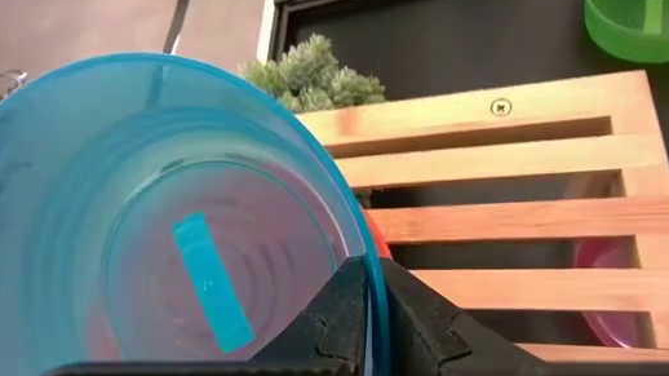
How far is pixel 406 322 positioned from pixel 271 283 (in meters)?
0.076

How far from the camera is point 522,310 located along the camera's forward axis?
152mm

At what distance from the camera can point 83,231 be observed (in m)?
0.143

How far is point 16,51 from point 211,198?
3028 mm

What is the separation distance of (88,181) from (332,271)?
86 mm

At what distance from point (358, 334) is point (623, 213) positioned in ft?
0.447

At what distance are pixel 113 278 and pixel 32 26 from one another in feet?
10.032

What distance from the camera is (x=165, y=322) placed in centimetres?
14.5

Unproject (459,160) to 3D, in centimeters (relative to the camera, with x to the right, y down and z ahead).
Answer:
(5.4, -1.2, 18.1)

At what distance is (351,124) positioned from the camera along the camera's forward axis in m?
0.205

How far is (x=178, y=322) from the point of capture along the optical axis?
0.145 meters

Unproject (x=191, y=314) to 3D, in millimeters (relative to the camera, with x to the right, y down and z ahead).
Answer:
(-50, 44, 145)

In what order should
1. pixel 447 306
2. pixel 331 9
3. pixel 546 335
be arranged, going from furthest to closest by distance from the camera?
pixel 331 9 > pixel 546 335 > pixel 447 306

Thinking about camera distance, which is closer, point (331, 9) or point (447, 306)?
point (447, 306)

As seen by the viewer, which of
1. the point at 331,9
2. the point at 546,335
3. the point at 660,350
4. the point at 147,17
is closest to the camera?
the point at 660,350

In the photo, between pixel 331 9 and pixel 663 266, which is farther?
pixel 331 9

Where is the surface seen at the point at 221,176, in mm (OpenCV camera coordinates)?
(-38, -4, 140)

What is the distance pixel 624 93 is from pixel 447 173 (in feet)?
0.254

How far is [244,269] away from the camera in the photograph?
14.3 centimetres

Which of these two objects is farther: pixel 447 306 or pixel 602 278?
pixel 602 278

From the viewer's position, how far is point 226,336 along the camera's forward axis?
141mm

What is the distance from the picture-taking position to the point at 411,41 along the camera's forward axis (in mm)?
432

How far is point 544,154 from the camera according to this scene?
0.560 ft
